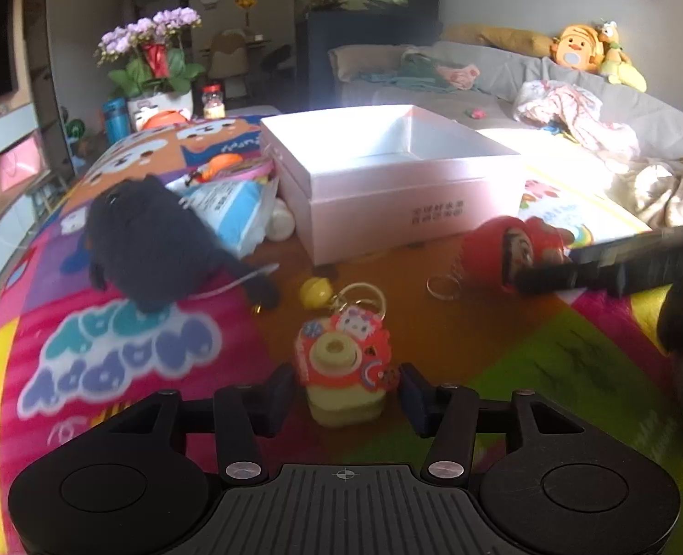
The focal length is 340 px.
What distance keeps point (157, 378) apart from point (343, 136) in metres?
0.326

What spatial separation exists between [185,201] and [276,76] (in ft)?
13.295

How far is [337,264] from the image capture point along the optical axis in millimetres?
246

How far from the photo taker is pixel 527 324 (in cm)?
19.6

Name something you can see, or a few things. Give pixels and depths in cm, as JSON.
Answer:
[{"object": "doll", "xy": [504, 255], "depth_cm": 19.3}, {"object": "blue packet", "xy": [232, 205], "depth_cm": 23.1}, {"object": "black plush toy", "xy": [154, 246], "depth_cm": 17.3}, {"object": "yellow bell", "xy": [315, 292], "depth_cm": 20.5}]

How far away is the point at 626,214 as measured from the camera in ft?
1.022

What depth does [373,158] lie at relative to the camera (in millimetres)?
405

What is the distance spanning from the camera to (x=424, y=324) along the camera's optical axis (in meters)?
0.199

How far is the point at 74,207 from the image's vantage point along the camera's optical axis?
0.336 metres

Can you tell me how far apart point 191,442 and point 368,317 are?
107mm

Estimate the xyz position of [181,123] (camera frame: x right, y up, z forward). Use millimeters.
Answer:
(-308, 299, 562)

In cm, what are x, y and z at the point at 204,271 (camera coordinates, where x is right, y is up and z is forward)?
(-8.6, 0.4, 20.4)

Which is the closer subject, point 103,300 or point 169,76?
point 103,300

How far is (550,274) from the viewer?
0.157 meters

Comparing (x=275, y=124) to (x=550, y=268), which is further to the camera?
(x=275, y=124)

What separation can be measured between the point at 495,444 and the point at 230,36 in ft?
13.721

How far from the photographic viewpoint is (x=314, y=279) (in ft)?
0.685

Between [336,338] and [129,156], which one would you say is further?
[129,156]
